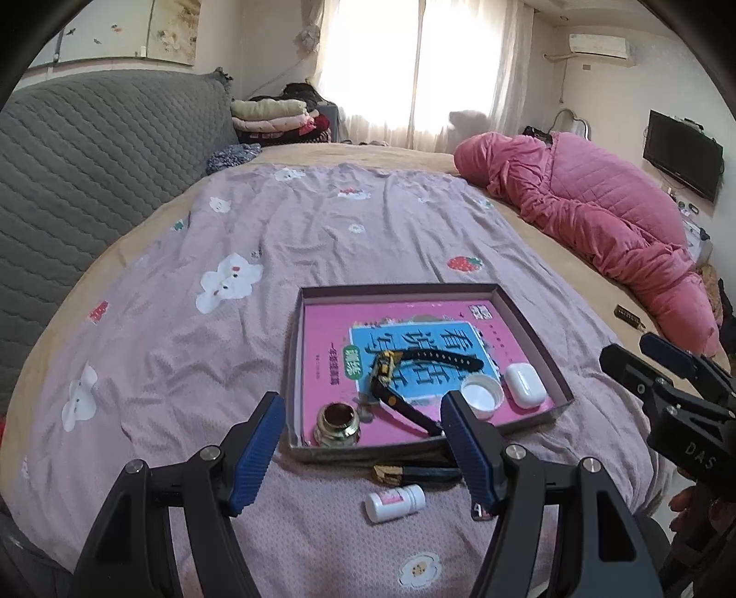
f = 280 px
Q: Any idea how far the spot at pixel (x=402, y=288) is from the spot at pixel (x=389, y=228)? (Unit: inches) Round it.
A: Approximately 9 in
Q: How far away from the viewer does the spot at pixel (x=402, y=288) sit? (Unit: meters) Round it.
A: Approximately 0.39 m
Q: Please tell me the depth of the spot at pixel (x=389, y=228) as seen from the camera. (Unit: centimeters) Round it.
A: Approximately 57 cm
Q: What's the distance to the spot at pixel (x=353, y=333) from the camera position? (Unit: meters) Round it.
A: Approximately 0.35 m
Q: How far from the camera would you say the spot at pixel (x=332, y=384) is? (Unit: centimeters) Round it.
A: Approximately 29 cm
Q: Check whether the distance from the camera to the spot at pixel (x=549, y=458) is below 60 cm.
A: Yes
